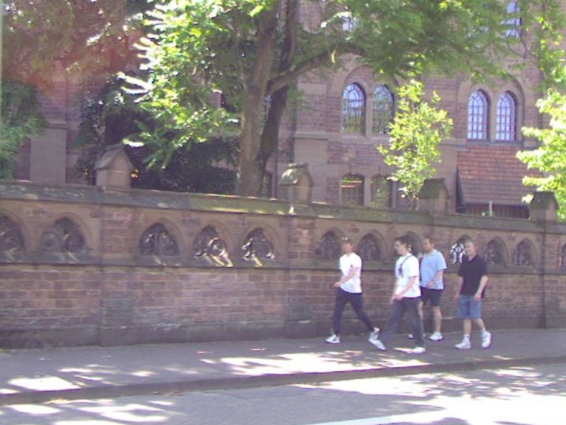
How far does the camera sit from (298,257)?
13.5 meters

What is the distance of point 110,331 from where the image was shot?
11046 millimetres

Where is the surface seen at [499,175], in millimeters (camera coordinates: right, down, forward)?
(8416, -1366, 32891)

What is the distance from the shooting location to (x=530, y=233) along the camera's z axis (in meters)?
17.8

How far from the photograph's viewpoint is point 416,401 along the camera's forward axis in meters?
8.44

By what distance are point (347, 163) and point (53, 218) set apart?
861 inches

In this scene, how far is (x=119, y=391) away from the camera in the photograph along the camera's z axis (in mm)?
8335

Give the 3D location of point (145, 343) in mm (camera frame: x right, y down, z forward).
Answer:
(-2024, 1836, 11178)

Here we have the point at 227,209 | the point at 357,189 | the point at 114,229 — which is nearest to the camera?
the point at 114,229

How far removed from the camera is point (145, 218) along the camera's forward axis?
38.4 feet

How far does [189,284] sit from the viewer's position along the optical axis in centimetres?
1216

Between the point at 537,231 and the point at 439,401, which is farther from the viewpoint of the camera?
the point at 537,231

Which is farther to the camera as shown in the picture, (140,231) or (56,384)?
(140,231)

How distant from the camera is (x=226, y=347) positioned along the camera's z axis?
11459 mm

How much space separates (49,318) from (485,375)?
6012 millimetres

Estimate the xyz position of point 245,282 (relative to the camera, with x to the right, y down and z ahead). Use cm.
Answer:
(-64, 111, 1286)

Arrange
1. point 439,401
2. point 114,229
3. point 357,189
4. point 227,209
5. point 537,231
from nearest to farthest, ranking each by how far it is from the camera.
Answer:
point 439,401, point 114,229, point 227,209, point 537,231, point 357,189

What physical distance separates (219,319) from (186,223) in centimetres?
161

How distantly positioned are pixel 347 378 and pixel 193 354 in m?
2.07

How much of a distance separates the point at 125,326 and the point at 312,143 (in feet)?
67.6

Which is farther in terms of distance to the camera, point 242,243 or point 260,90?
point 260,90

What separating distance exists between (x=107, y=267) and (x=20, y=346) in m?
1.71

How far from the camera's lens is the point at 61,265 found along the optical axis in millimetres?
10732
